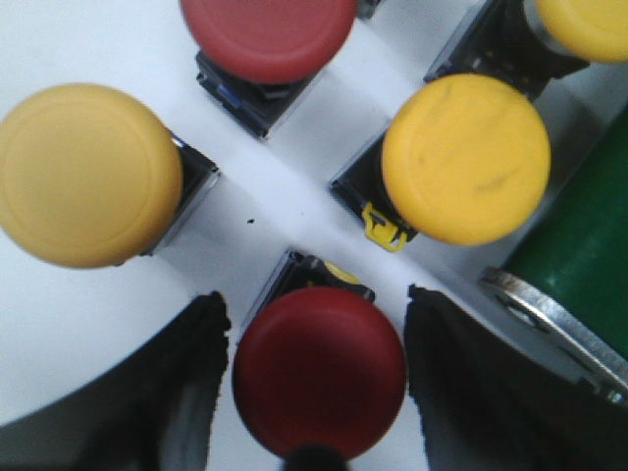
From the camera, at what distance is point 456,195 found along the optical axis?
106mm

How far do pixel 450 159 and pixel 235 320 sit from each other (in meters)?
0.105

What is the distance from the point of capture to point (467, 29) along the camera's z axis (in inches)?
6.16

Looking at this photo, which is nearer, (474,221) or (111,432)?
(111,432)

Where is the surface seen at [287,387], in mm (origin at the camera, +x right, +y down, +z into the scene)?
(-6, 37, 104)

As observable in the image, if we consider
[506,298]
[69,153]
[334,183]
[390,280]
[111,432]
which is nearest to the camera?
[111,432]

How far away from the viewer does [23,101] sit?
0.323ft

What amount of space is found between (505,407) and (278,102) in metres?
0.101

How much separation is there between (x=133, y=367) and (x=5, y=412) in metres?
0.122

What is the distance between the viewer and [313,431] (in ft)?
0.341

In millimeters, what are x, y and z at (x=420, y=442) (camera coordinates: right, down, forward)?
(40, 87, 185)

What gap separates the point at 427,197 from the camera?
106mm

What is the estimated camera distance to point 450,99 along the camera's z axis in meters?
0.106

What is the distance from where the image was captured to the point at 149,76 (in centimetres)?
17.2

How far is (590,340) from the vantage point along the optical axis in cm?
11.5

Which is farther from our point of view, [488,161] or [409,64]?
[409,64]

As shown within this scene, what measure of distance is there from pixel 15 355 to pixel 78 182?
106mm

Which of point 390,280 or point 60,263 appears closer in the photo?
point 60,263

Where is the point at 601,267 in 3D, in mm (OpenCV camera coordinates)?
(69, 13, 116)

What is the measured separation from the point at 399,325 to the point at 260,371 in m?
0.092

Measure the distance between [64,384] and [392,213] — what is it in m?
0.129

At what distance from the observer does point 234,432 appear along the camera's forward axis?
0.176m

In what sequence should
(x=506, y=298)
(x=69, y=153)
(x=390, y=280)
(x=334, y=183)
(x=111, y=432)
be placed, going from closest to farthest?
(x=111, y=432), (x=69, y=153), (x=506, y=298), (x=334, y=183), (x=390, y=280)
